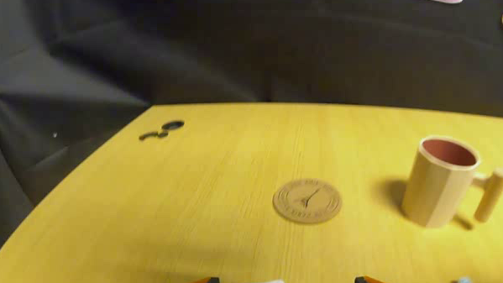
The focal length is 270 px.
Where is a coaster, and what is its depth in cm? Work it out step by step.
Position in the image: (308, 202)
Endpoints: (273, 201), (341, 201)
Size in the image = 341 - 273 = 68 px
Real size ≈ 9.4 cm
Distance from the camera = focal length * real size / size in the image = 270 * 9.4 / 68 = 37.3 cm
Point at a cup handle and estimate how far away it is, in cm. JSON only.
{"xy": [495, 181], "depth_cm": 25.0}
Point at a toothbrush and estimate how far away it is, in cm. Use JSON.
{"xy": [464, 280], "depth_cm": 22.4}
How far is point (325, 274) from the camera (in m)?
0.264
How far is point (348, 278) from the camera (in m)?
0.257
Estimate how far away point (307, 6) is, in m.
0.463
